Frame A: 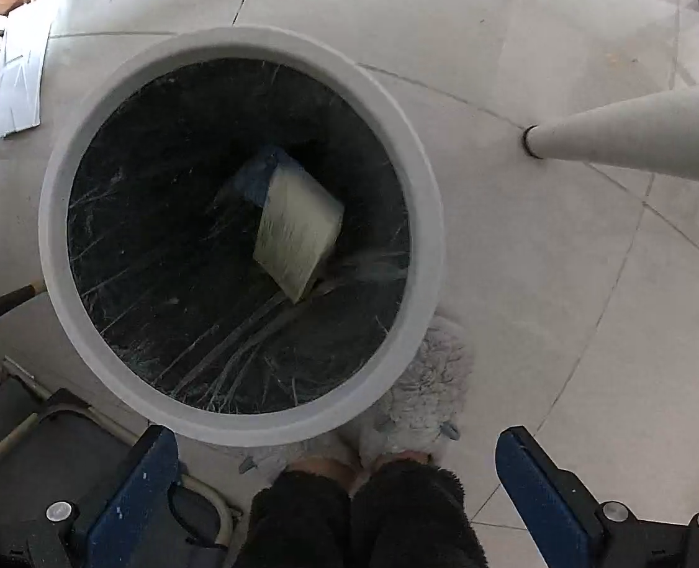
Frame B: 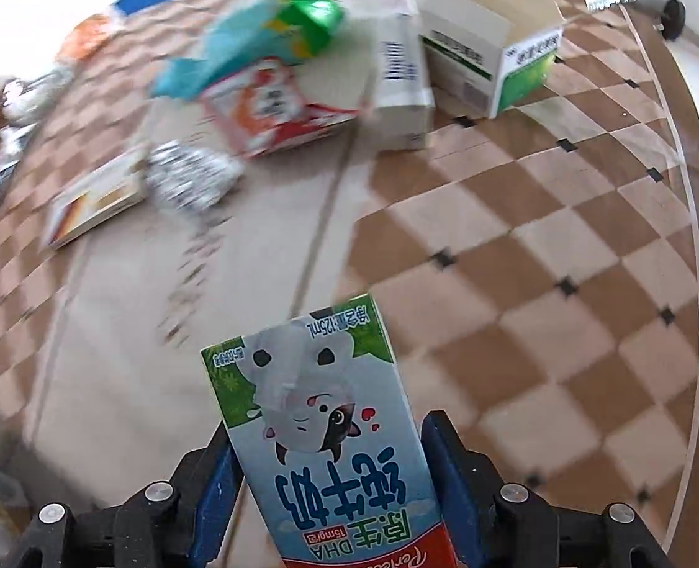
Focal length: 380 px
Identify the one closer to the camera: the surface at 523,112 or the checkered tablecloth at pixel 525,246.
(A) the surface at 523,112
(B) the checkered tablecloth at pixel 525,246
(B) the checkered tablecloth at pixel 525,246
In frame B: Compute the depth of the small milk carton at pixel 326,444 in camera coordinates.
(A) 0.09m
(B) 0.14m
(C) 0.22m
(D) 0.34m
(A) 0.09m
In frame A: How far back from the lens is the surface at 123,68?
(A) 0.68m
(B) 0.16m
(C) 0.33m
(B) 0.16m
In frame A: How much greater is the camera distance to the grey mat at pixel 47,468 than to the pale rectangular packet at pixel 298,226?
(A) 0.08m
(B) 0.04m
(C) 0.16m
(A) 0.08m
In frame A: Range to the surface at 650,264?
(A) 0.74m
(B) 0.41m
(B) 0.41m
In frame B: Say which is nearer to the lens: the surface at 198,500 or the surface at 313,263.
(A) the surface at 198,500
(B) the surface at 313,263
(A) the surface at 198,500
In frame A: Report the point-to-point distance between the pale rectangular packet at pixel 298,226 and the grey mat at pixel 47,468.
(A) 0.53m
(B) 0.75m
(A) 0.53m
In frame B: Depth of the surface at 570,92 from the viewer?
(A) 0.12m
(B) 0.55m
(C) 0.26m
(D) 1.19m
(C) 0.26m
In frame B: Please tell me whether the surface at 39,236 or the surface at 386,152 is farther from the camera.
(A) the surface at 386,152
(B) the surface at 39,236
(B) the surface at 39,236
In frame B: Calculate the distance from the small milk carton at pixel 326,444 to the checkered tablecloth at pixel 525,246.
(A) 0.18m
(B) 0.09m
(A) 0.18m
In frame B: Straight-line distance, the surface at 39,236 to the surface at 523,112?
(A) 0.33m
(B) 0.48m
(B) 0.48m
